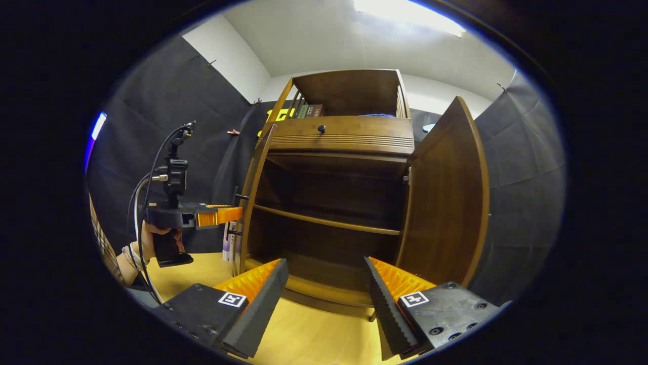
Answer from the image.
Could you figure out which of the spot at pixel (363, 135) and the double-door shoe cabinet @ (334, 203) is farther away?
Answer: It would be the double-door shoe cabinet @ (334, 203).
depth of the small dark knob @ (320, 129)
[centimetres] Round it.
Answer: The camera is 50 centimetres from the small dark knob @ (320, 129).
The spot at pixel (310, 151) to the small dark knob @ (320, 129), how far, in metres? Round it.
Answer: roughly 0.09 metres
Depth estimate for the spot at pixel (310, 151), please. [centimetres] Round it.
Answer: 53 centimetres, roughly.
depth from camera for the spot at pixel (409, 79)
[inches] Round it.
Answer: 57 inches from the camera.
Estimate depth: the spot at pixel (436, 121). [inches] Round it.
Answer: Its depth is about 37 inches.
